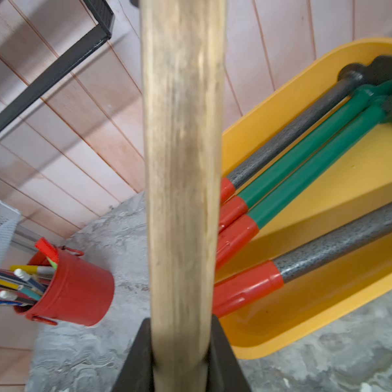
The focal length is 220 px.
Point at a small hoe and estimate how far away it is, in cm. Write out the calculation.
Location: (182, 169)
Edge pixels: (147, 196), (219, 196)
Apparent size = 219 - 147 = 72 px
Actual size: about 1.9 cm
Distance from the camera = focal length * actual size / apparent size = 220 * 1.9 / 72 = 5.8 cm
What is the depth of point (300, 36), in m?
0.36
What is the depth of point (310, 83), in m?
0.30
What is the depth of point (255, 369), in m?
0.23
